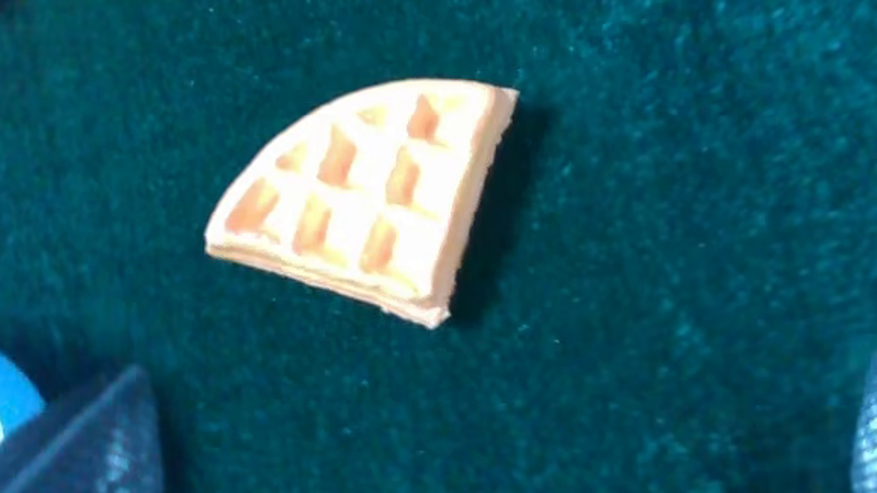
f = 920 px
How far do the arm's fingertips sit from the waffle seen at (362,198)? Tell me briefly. It's 7.3 inches.
